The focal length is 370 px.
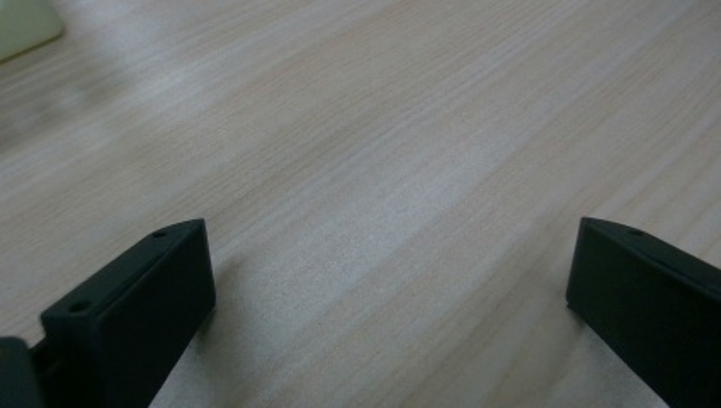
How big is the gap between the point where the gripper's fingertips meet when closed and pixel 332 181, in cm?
2.4

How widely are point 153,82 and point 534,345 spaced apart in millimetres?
151

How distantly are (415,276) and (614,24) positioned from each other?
14.0 centimetres

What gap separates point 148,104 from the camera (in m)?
0.130

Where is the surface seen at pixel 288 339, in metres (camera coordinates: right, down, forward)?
(-0.019, 0.035, 0.095)

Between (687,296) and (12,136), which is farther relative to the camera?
(12,136)

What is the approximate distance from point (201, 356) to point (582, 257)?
3.71 inches

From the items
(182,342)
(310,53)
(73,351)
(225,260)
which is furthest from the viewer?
(310,53)

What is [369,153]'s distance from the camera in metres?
0.121

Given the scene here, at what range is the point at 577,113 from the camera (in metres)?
0.130

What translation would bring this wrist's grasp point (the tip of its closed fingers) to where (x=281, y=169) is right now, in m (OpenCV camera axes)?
(-0.035, -0.019, 0.005)

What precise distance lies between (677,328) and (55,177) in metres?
0.163

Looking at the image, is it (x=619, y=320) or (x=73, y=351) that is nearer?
(x=73, y=351)

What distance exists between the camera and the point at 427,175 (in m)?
0.118

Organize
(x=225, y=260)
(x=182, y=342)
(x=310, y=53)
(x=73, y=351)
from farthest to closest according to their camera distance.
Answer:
(x=310, y=53) > (x=225, y=260) > (x=182, y=342) > (x=73, y=351)

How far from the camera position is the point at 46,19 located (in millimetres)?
137

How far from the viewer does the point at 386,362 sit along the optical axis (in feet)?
0.304

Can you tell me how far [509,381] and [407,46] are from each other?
12.0cm

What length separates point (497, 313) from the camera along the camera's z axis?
98mm

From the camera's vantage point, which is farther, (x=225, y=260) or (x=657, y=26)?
(x=657, y=26)

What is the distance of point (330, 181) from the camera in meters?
0.116

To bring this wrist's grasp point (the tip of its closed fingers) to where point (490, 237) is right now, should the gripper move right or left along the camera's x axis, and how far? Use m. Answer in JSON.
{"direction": "right", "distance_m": 0.028}

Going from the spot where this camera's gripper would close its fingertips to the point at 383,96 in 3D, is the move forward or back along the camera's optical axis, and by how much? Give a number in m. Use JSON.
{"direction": "forward", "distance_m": 0.019}

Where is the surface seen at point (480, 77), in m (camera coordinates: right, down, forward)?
(0.045, -0.047, 0.137)

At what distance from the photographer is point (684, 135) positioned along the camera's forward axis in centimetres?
12.6

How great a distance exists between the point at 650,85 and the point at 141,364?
0.178 meters

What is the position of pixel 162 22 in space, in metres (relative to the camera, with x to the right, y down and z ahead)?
(-0.081, -0.074, 0.150)
